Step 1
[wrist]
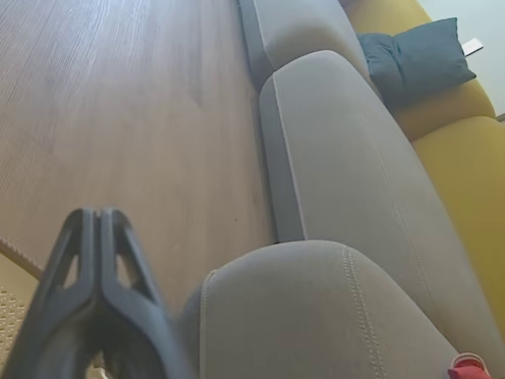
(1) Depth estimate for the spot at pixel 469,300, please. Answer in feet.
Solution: 4 ft.
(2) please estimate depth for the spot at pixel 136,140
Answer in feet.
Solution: 3 ft.
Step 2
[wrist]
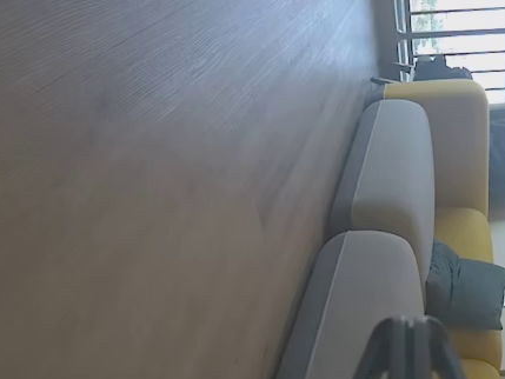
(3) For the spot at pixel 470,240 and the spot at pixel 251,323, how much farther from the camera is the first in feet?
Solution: 4 ft.
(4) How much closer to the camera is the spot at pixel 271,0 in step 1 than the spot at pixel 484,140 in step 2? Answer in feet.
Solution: 2 ft.
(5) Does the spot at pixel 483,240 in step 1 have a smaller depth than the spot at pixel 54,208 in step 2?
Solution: No.
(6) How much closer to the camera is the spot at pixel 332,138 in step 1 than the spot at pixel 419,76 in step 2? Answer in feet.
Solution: 6 ft.
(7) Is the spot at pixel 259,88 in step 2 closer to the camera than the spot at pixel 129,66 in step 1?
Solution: No.
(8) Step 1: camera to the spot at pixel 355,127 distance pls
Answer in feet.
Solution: 5 ft.
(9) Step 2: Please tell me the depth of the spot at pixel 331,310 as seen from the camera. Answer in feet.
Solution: 5 ft.
